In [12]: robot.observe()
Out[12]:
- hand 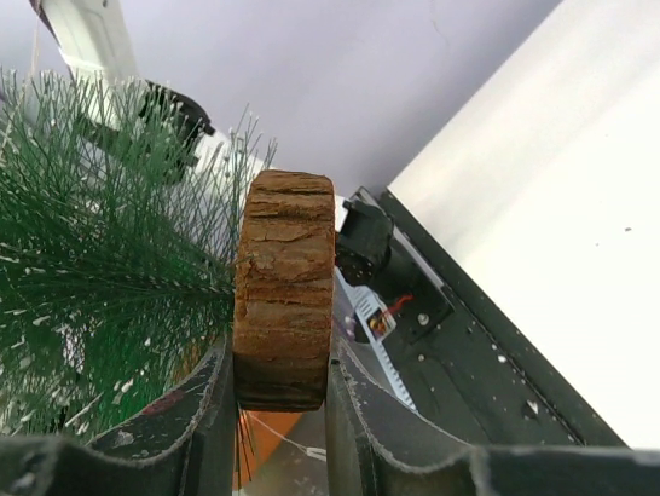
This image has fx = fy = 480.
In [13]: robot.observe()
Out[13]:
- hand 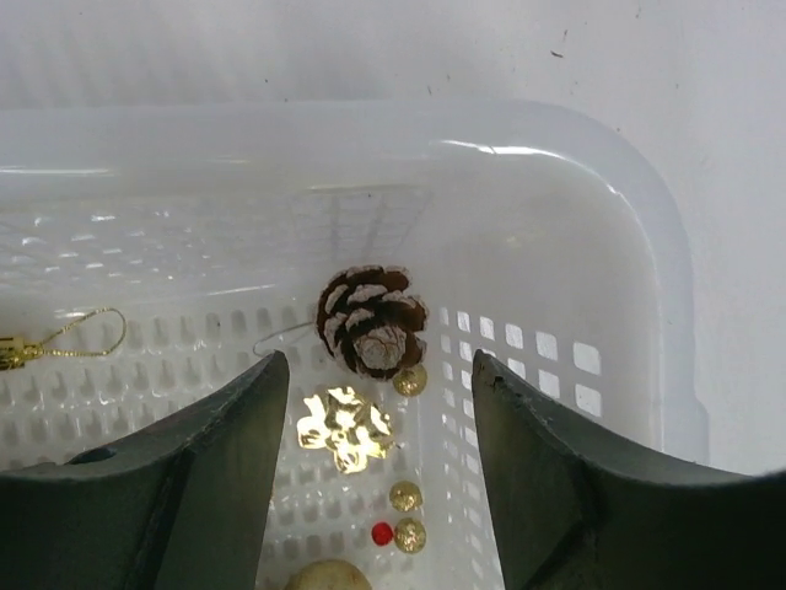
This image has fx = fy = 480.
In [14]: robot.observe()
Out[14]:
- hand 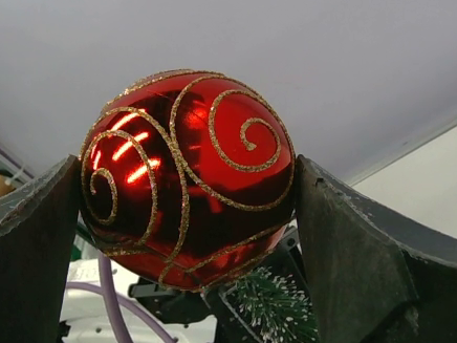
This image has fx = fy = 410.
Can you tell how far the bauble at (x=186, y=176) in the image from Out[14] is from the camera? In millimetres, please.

114 mm

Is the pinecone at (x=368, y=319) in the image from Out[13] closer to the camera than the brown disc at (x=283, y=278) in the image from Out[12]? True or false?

False

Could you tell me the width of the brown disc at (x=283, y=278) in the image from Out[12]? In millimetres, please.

25 mm

